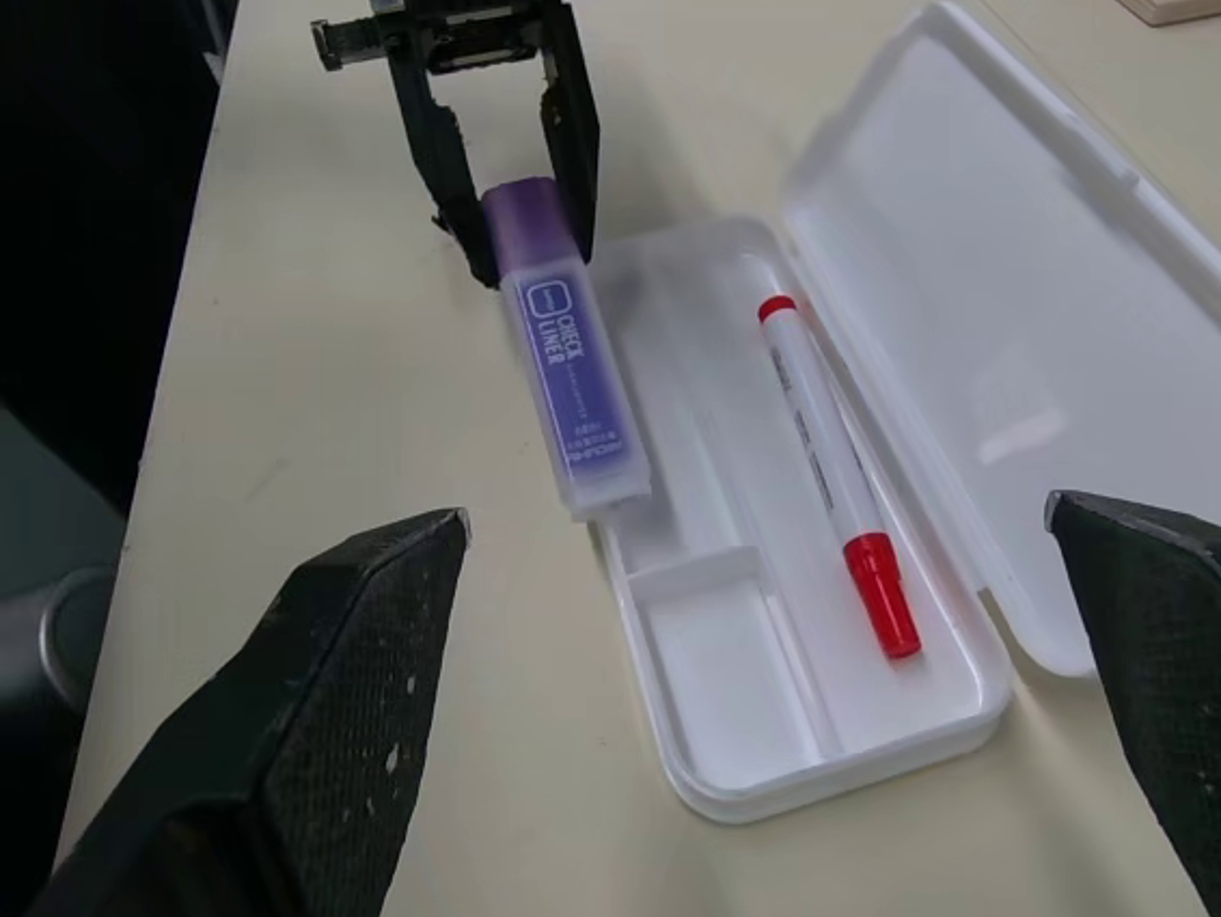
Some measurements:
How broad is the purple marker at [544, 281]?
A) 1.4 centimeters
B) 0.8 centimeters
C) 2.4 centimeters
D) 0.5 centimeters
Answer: C)
